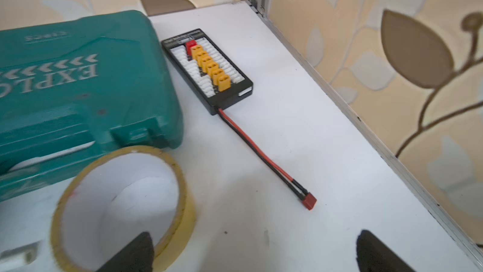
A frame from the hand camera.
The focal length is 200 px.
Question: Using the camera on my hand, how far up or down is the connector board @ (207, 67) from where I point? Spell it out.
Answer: Four centimetres up.

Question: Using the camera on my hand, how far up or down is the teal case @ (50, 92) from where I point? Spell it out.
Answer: Three centimetres up.

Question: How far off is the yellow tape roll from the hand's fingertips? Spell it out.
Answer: Fifteen centimetres.

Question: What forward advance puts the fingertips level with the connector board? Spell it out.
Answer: Twenty-two centimetres.

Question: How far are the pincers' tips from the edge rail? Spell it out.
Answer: Twenty-seven centimetres.

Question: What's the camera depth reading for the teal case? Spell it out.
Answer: Nineteen centimetres.

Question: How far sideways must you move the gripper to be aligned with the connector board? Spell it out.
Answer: Six centimetres to the left.

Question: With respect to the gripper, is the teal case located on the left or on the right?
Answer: Left.

